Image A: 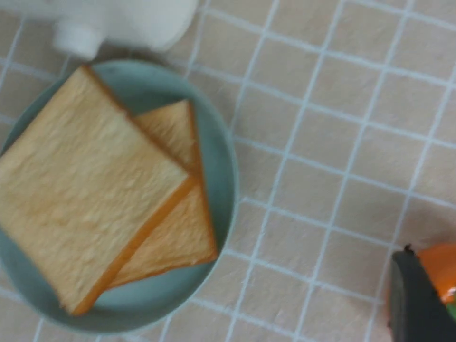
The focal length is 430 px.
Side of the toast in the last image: left.
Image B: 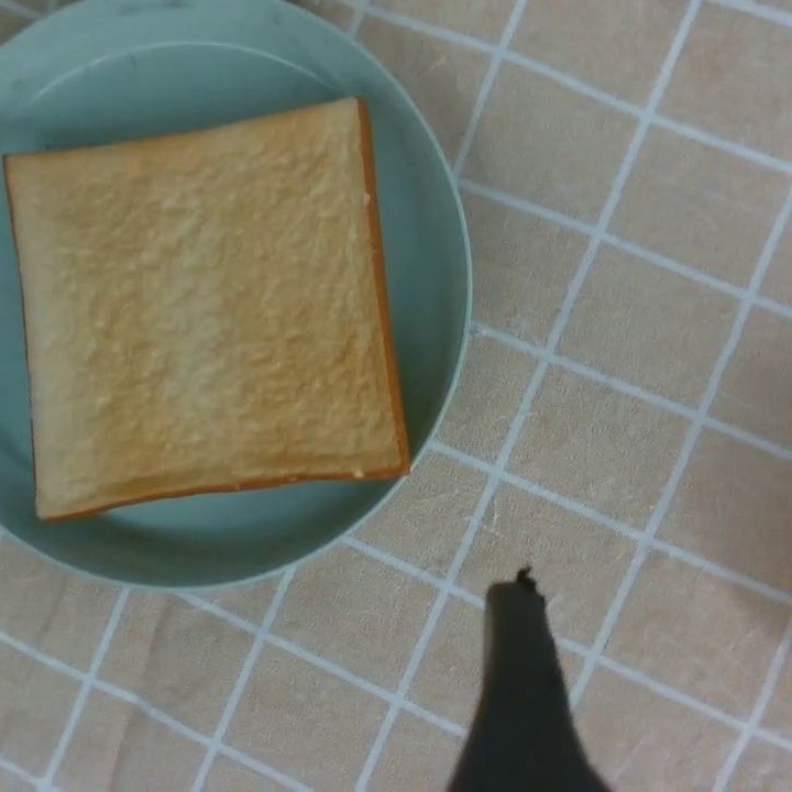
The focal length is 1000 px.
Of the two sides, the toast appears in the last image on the left.
